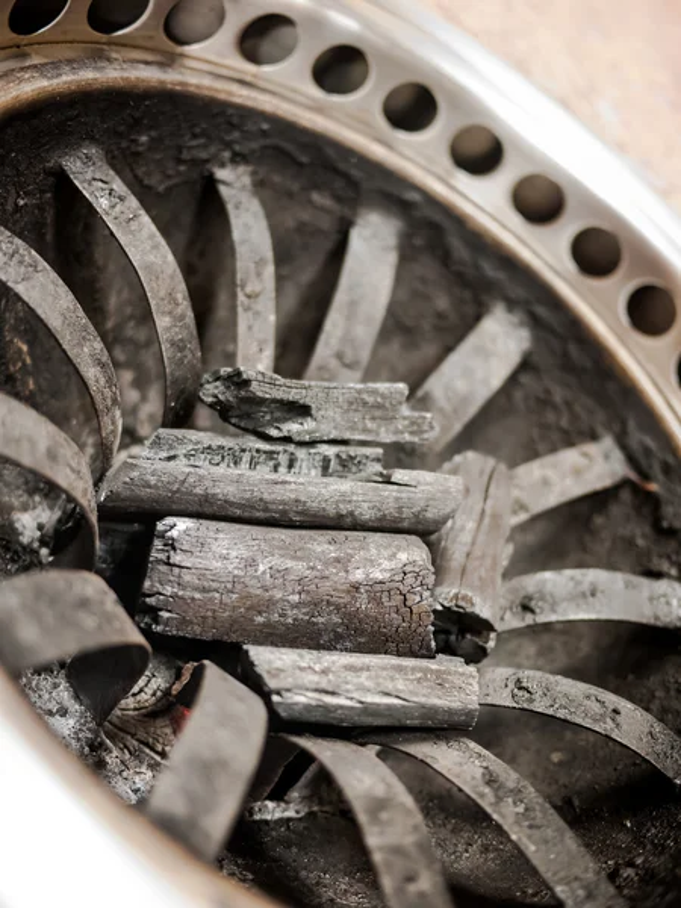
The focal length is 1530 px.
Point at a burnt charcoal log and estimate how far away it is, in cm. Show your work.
Pixel: (282, 497)
Edge pixels: (103, 491), (457, 506)
Size in pixels = sqrt((457 - 103)^2 + (506 - 491)^2) = 354 px
Actual size: about 11.4 cm
Distance = focal length * actual size / size in pixels = 1530 * 11.4 / 354 = 49.3 cm
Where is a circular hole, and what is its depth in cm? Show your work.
Pixel: (270, 40)
Edge pixels: (242, 53), (294, 26)
Size in pixels = sqrt((294 - 242)^2 + (53 - 26)^2) = 59 px
Actual size: about 2.1 cm
Distance = focal length * actual size / size in pixels = 1530 * 2.1 / 59 = 54.5 cm
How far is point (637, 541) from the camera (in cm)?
58.0
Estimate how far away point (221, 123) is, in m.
0.554
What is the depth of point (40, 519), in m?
0.526
